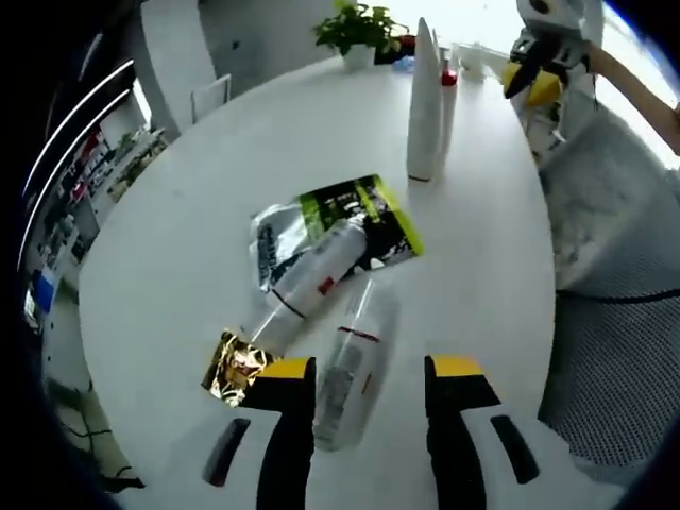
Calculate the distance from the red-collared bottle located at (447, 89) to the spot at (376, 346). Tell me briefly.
I get 0.222 metres.
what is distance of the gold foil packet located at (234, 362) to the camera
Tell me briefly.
It's about 0.154 metres away.
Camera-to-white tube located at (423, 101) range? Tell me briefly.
Looks like 0.130 metres.
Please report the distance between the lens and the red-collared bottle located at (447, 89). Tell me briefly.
I'd estimate 0.149 metres.
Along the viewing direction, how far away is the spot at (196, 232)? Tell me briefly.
It's about 0.244 metres away.
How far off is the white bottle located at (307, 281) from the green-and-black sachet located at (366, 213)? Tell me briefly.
The distance is about 0.100 metres.
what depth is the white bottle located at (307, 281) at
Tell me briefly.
The depth is 0.157 metres.
